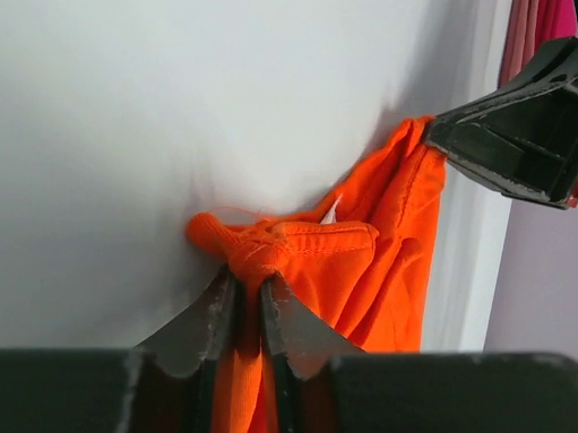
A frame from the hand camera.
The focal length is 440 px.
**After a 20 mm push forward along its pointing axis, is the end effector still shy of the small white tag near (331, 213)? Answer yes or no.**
yes

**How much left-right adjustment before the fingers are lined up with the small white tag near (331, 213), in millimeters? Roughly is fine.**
right: 40

